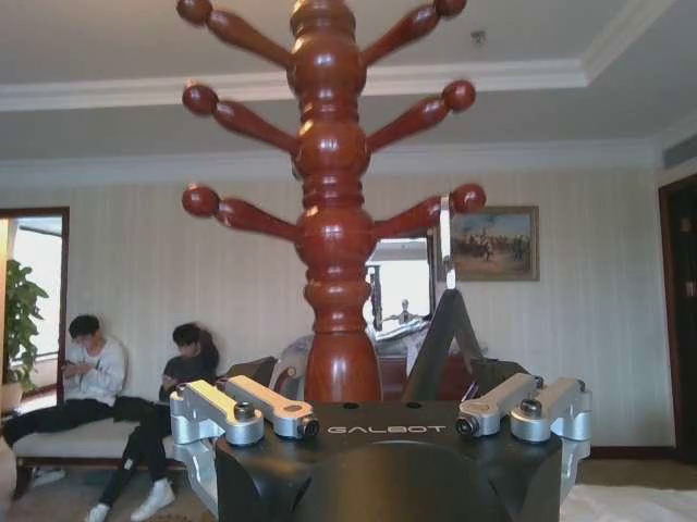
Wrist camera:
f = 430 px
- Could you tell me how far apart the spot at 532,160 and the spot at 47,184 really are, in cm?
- Approx. 414 centimeters.
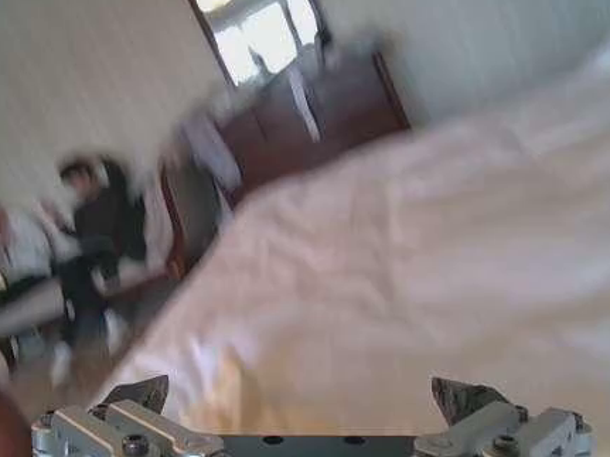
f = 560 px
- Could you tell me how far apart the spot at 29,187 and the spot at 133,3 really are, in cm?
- Approx. 158 centimeters.
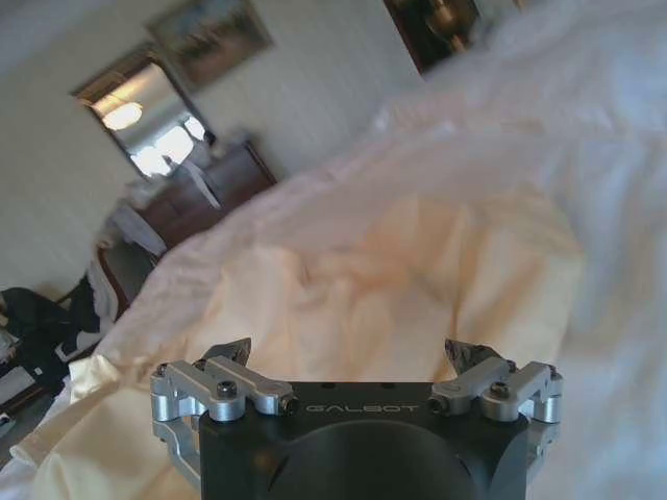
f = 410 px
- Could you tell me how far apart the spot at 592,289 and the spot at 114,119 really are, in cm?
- Approx. 372 centimeters.
